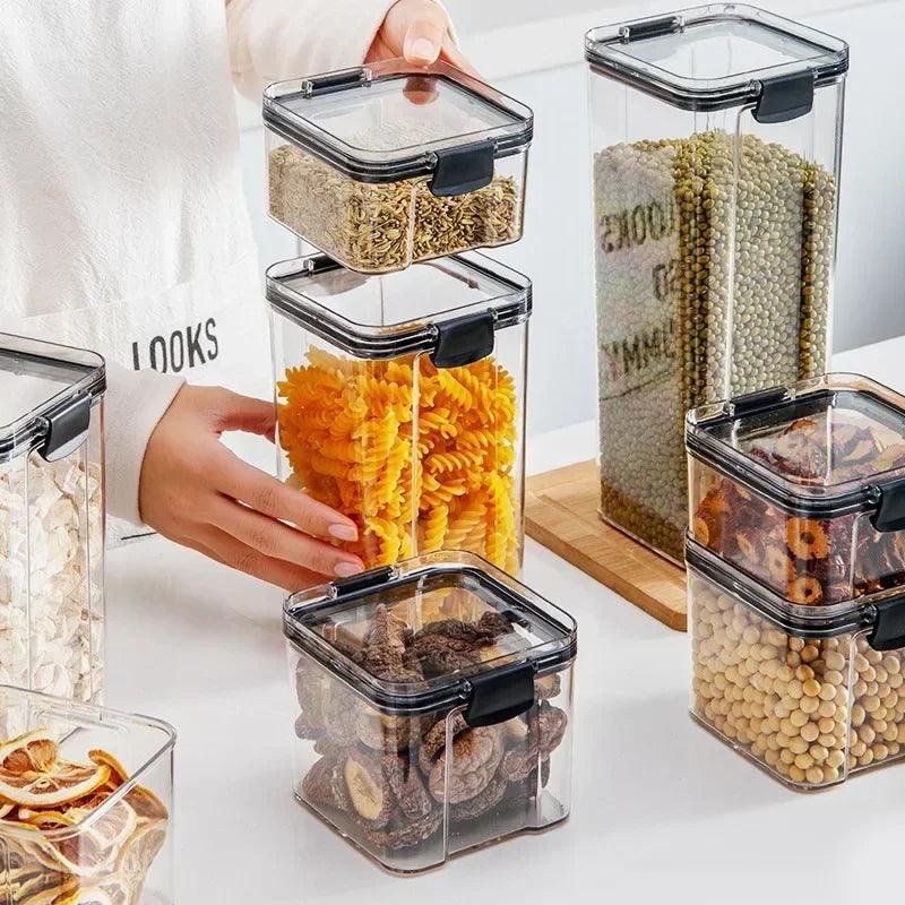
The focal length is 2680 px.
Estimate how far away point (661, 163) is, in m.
1.370
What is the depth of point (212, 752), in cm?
127.0
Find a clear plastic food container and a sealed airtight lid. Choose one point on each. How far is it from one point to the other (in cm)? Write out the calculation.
Clear plastic food container: pixel (431, 707), depth ≈ 114.2 cm
Sealed airtight lid: pixel (436, 635), depth ≈ 118.8 cm
Offset in the image plane ≈ 2.8 cm
Depth offset = 118.8 - 114.2 = 4.6 cm
Distance = sqrt(offset in the image plane^2 + depth offset^2) = sqrt(2.8^2 + 4.6^2) = 5.4 cm
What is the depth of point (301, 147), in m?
1.291
